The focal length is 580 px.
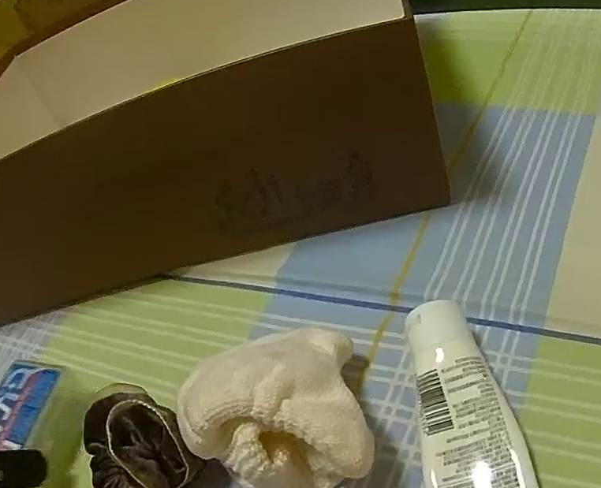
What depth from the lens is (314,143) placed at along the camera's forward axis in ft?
0.969

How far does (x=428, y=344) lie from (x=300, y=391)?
6.0 centimetres

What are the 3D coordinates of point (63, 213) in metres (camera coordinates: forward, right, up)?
(0.324, -0.137, 0.023)

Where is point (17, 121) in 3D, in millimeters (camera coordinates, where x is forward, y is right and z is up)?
(490, -257, 123)

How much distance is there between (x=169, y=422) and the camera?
0.770 feet

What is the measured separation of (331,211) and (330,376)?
0.122m

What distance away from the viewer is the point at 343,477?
225 mm

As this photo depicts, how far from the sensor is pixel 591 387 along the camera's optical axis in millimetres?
223

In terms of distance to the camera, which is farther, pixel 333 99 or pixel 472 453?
pixel 333 99

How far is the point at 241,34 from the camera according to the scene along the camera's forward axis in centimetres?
49.9

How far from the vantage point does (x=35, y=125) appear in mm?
515

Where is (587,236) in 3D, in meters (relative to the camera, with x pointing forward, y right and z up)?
(0.279, 0.146, 0.009)

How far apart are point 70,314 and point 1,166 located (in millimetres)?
122

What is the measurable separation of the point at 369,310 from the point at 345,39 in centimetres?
13.2

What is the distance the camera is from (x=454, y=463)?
0.690ft

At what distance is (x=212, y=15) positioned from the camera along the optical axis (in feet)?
1.594

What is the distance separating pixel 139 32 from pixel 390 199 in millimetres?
309

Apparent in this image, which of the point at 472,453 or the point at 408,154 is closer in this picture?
the point at 472,453

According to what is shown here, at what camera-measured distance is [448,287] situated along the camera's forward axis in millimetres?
285

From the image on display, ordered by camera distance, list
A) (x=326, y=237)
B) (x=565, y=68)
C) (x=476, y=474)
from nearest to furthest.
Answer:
1. (x=476, y=474)
2. (x=326, y=237)
3. (x=565, y=68)

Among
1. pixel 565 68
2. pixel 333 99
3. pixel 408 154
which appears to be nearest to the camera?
pixel 333 99

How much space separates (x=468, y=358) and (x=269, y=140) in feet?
0.472

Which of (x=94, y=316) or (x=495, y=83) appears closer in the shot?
(x=94, y=316)
